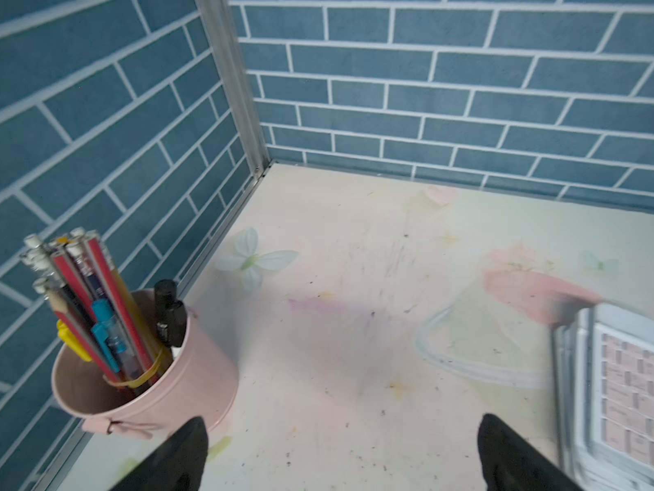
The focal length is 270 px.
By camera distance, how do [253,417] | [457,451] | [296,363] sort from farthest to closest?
1. [296,363]
2. [253,417]
3. [457,451]

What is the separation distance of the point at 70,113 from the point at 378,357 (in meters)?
0.399

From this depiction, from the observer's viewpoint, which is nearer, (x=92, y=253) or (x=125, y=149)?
(x=92, y=253)

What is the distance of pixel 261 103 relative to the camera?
1.710 ft

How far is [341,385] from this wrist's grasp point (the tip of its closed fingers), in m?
0.204

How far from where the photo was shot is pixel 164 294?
0.691 feet

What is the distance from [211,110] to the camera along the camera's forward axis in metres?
0.477

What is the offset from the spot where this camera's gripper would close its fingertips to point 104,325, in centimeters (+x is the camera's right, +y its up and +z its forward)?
(-15.2, 0.5, 9.7)

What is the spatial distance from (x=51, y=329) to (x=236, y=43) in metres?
0.439

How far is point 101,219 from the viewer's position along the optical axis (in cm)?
34.8

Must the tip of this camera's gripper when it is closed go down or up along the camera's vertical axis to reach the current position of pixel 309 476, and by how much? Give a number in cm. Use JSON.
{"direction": "down", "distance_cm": 13.7}

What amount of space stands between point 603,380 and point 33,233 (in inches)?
21.88

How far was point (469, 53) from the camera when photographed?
367 mm

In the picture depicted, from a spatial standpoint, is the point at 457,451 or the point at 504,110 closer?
the point at 457,451

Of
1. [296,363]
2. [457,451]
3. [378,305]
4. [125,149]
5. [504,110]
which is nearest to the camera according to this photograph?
[457,451]

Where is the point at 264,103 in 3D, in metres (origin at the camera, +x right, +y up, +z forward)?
(-0.112, 0.241, 0.519)

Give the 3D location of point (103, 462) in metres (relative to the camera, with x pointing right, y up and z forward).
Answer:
(-0.210, -0.192, 0.265)

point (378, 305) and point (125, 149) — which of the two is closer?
point (378, 305)

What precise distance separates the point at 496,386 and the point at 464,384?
0.031m

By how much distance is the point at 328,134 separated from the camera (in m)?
0.518

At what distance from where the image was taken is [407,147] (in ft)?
1.585

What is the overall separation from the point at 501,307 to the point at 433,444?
169 millimetres

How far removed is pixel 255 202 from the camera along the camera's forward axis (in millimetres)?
469

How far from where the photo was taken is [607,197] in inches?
16.65

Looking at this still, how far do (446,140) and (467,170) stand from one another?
6.5 cm

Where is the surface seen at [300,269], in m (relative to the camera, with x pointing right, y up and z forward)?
(-0.034, -0.032, 0.372)

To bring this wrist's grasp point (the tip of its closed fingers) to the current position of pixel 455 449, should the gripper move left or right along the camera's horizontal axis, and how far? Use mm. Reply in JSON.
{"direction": "right", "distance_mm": 111}
